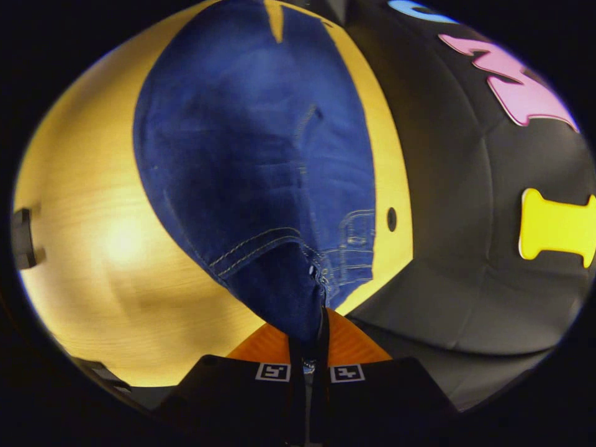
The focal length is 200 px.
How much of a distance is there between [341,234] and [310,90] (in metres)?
0.233

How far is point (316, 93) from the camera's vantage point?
219 mm

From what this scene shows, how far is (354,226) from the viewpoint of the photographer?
0.286 m

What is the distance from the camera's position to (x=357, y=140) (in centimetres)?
28.7

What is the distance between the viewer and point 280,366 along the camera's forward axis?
62mm

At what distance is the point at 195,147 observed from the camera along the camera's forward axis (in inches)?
5.30

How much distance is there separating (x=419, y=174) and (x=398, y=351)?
550 millimetres

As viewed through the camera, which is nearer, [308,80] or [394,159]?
[308,80]

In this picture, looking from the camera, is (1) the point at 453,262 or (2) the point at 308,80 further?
(1) the point at 453,262

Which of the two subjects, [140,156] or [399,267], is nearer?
[140,156]

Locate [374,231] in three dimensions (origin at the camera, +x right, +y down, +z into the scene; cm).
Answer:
(13.1, 1.6, 32.4)

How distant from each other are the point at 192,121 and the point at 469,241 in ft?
1.767

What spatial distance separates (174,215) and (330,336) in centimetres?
13.9

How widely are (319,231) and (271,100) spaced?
181 mm

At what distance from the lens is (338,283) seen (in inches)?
10.43

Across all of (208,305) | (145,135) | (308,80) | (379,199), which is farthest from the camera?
(379,199)

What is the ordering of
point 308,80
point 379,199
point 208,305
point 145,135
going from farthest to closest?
point 379,199, point 308,80, point 208,305, point 145,135

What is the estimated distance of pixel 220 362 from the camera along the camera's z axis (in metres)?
0.061

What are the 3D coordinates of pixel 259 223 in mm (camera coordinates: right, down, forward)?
(-33, 0, 167)

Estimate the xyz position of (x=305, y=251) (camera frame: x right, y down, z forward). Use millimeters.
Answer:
(9, 35, 218)

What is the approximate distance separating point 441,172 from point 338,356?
18.85 inches

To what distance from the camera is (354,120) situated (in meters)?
0.284

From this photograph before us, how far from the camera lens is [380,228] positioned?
0.357m
